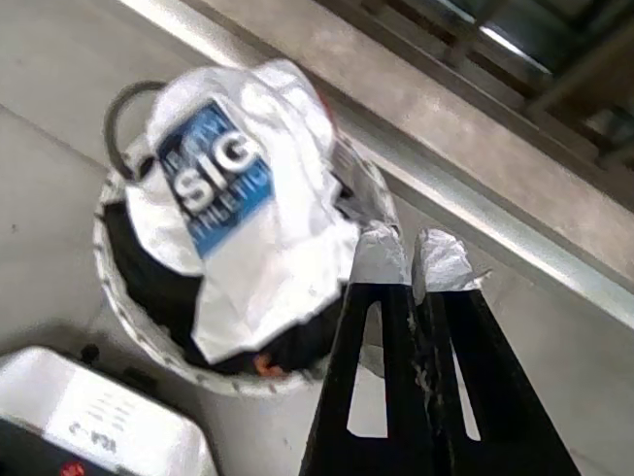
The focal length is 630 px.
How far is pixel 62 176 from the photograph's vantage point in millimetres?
1062

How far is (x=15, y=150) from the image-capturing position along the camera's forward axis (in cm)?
105.8

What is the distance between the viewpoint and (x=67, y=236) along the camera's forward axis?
1058mm

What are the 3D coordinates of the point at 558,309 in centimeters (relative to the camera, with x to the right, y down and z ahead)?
(42.7, 12.5, 106.6)

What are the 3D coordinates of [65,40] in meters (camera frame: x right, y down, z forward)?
(-0.414, -0.326, 1.074)

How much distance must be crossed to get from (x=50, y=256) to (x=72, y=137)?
0.201m

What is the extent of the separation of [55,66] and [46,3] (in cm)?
10.6

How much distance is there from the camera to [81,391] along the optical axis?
0.836 metres

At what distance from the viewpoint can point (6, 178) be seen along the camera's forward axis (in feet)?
3.460

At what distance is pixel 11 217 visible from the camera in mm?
1052

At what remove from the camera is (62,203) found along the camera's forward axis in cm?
106.0

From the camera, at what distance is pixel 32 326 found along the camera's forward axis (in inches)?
41.04

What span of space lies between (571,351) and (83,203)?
2.863ft

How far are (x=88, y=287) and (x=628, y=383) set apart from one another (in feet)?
3.110
